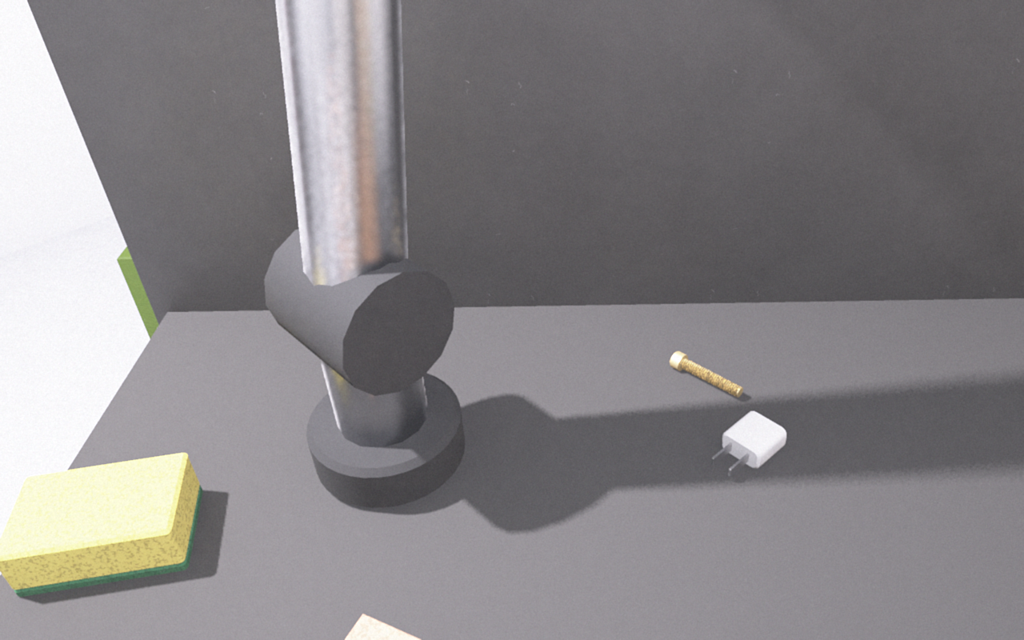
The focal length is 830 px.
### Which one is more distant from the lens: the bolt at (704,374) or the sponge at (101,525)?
The bolt.

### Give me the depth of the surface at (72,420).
191.5 cm.

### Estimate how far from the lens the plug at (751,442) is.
51.4 cm.

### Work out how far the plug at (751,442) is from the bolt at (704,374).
7.5 cm.

